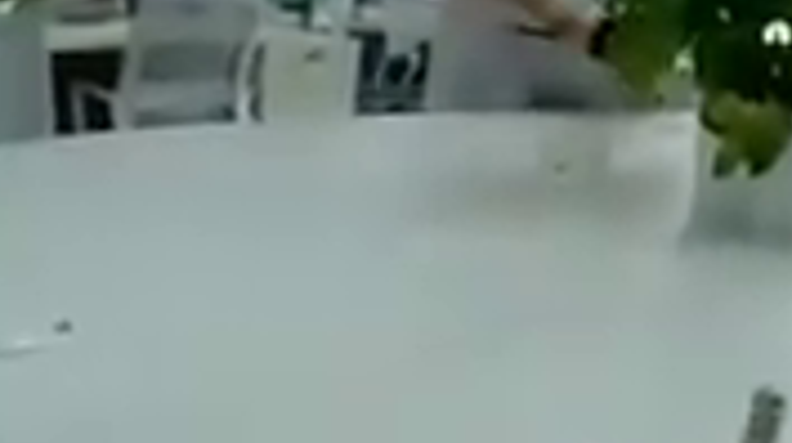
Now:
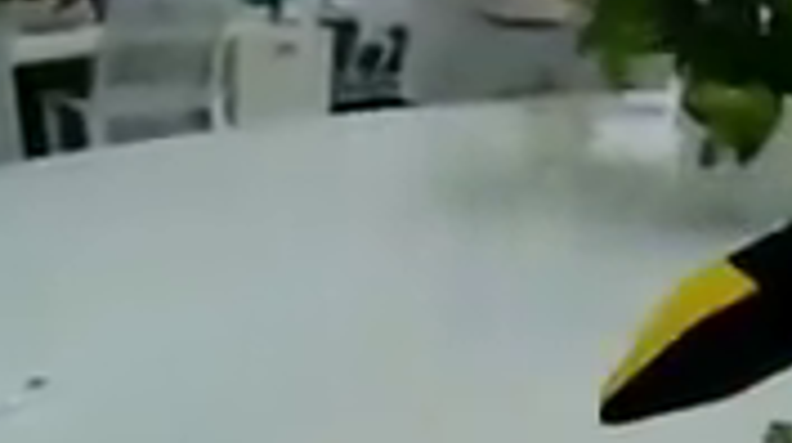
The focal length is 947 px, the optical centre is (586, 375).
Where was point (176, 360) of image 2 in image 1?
[199, 317]
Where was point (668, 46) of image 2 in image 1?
[690, 62]
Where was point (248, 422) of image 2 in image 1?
[265, 373]
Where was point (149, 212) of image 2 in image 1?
[177, 189]
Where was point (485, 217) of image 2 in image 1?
[502, 213]
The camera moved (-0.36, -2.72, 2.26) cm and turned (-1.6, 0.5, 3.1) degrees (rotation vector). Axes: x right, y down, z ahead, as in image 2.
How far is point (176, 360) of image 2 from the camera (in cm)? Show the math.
In image 1: (199, 317)
Lens distortion: too large to triangulate
Estimated depth ≈ 48.6 cm
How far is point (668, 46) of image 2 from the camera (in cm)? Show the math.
In image 1: (690, 62)
Lens distortion: too large to triangulate
Estimated depth ≈ 81.9 cm
